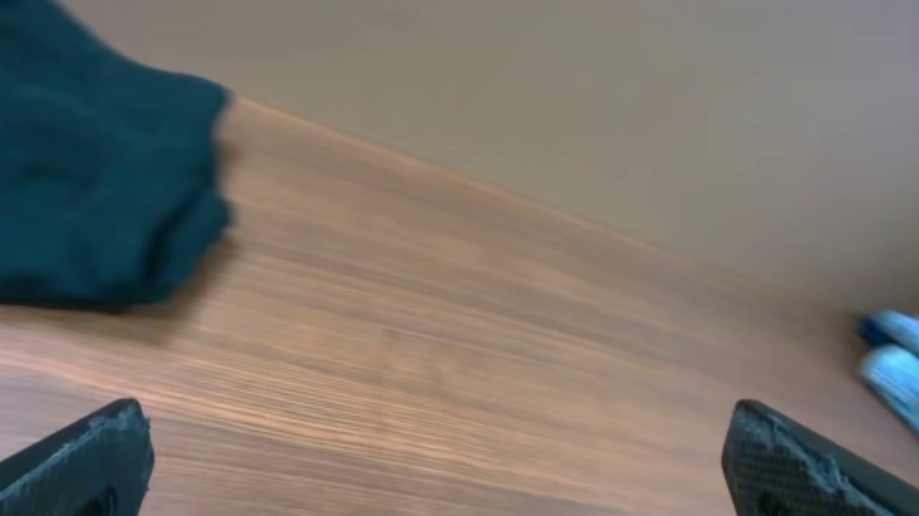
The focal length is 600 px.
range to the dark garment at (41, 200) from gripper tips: 29.6 cm
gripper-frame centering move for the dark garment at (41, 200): left by 20.7 cm, then down by 5.3 cm
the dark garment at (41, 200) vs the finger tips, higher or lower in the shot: higher
